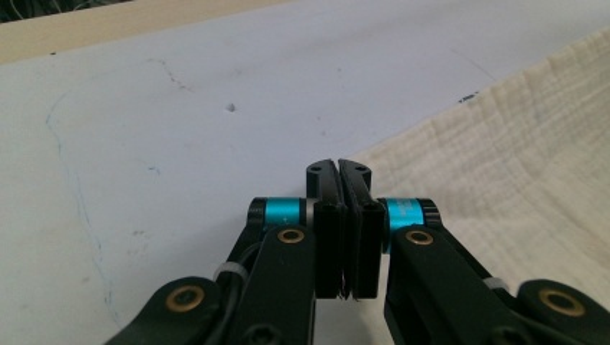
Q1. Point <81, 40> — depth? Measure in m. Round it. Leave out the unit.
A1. 0.21

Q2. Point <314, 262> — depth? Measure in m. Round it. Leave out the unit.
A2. 0.06

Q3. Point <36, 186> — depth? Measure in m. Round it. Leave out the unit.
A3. 0.15

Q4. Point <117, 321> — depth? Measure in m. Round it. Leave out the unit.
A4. 0.12

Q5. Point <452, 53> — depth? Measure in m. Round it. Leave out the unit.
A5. 0.26

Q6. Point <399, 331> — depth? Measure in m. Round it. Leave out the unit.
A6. 0.07

